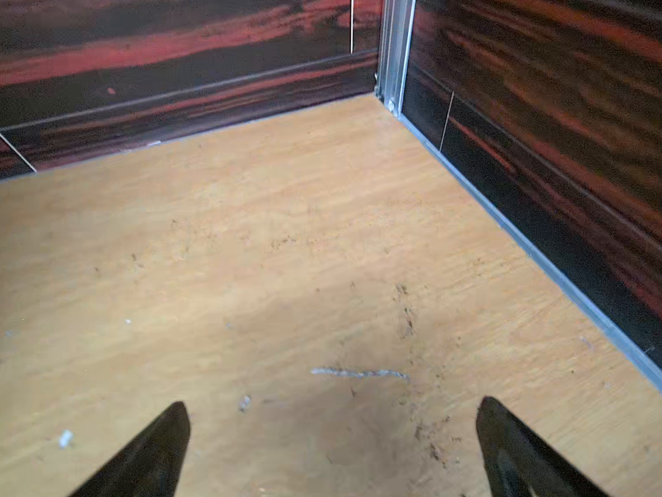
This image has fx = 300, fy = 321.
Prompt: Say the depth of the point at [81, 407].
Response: 18.9 centimetres.

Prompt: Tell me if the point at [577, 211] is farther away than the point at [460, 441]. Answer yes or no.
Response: Yes.

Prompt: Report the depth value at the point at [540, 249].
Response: 31.6 centimetres.

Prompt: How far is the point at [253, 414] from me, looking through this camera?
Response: 18.7 centimetres.

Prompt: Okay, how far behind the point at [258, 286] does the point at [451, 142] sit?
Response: 15.6 centimetres.

